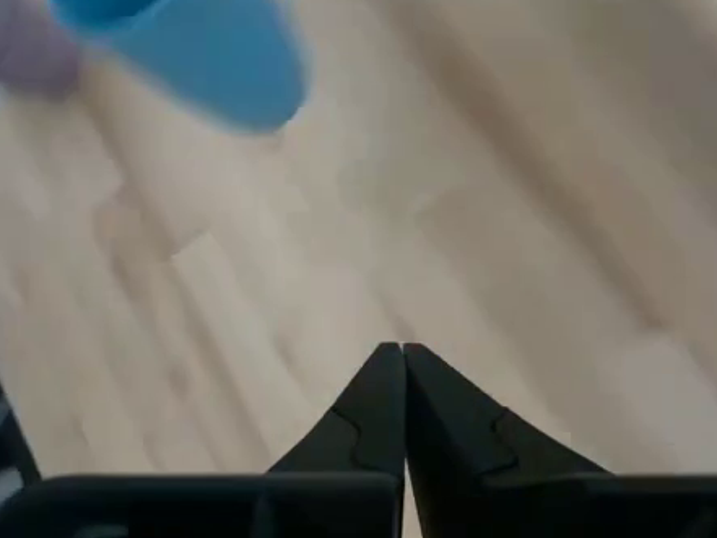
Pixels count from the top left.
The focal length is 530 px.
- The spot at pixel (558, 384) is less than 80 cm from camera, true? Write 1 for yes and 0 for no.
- 1
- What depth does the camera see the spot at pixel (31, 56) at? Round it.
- 41 cm.
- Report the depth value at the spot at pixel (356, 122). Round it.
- 39 cm.
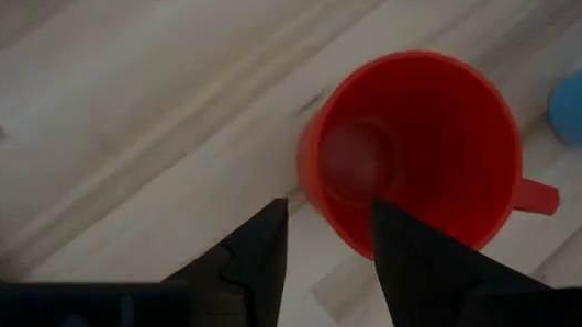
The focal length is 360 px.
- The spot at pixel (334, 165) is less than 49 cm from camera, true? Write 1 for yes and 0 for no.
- 1
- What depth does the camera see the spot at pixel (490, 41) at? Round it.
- 23 cm.
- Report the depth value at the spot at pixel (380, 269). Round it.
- 10 cm.
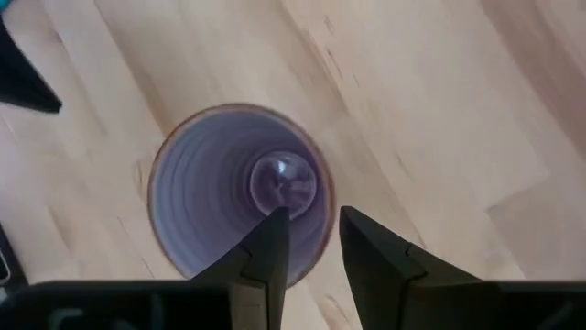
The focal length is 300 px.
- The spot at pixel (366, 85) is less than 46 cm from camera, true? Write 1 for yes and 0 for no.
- 1
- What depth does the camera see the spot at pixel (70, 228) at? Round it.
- 27 cm.
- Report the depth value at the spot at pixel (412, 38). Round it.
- 21 cm.
